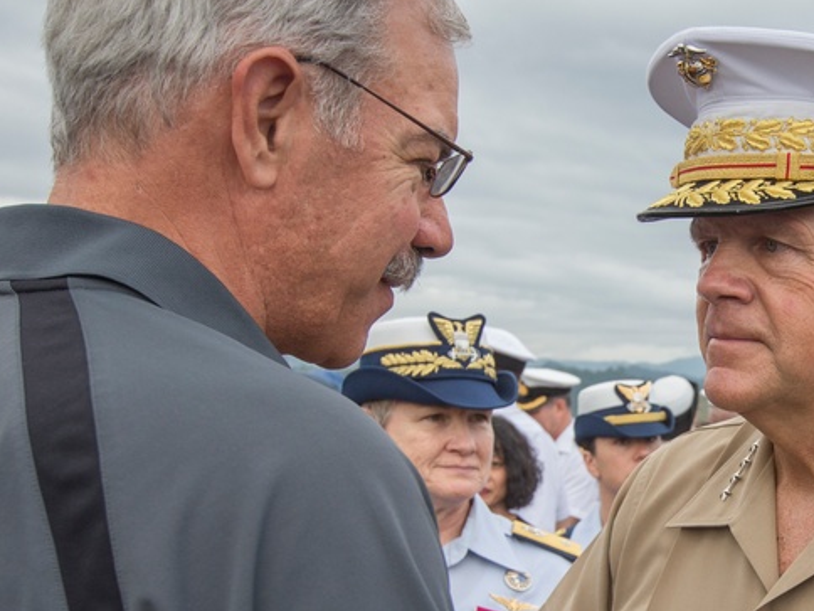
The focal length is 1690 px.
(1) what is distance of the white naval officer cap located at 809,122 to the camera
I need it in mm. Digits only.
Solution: 1343
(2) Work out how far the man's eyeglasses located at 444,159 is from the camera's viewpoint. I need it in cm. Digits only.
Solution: 105.8
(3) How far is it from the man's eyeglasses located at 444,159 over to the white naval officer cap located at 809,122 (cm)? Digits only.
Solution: 40.0
